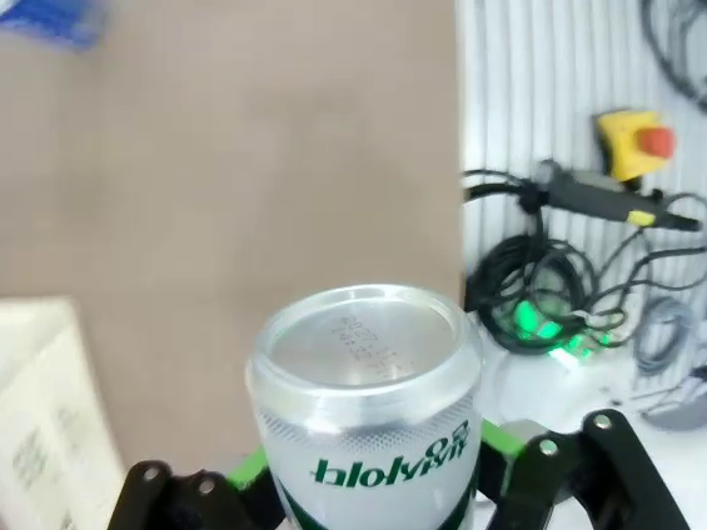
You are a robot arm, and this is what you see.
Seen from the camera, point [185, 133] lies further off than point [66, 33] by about 8 cm.
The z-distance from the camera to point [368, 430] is 8 cm.
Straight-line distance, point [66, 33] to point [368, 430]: 32 cm.
